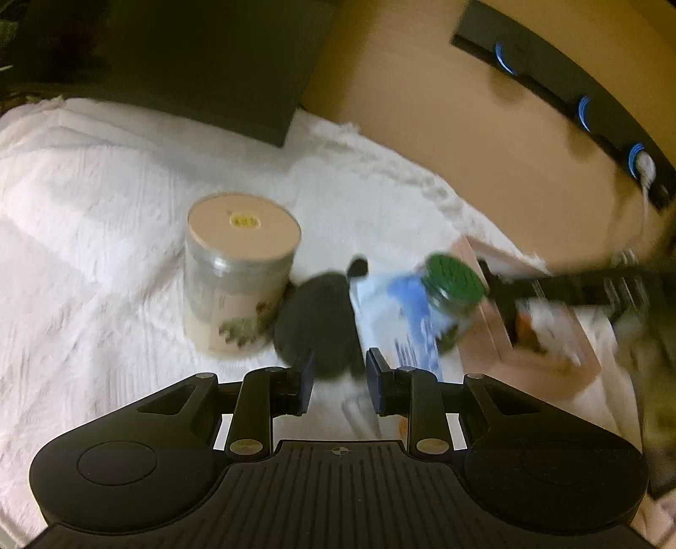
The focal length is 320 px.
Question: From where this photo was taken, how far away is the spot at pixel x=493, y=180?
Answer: 17.1 inches

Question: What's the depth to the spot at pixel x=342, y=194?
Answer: 16.0 inches

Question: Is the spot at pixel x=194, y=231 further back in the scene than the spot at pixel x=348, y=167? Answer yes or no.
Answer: No

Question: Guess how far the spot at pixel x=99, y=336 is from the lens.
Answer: 6.8 inches

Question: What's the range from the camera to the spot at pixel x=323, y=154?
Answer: 15.7 inches

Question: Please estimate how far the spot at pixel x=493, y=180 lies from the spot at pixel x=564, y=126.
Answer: 6.3 inches

